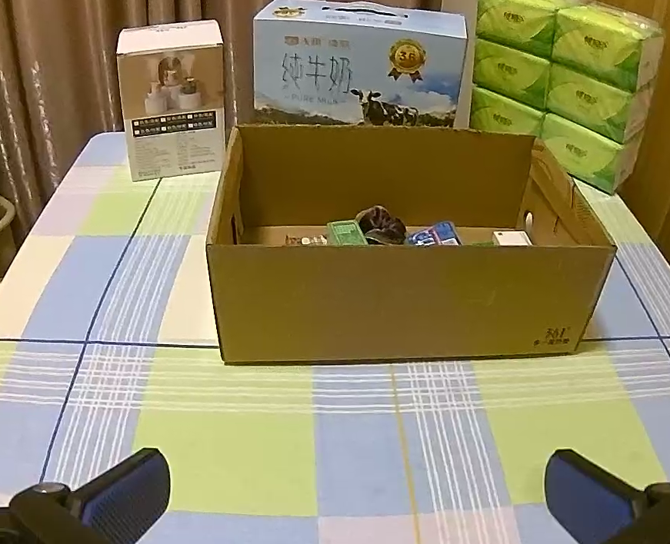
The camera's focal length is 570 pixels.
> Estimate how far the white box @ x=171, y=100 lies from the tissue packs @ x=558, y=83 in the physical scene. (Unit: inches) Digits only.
20.5
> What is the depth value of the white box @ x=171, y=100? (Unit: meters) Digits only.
0.676
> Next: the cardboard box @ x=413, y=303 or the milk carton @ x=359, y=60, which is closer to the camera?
cardboard box
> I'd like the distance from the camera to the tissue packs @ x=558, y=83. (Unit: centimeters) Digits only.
73.9
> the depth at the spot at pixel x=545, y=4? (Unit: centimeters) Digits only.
69.1
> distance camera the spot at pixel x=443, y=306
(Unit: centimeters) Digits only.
46.4
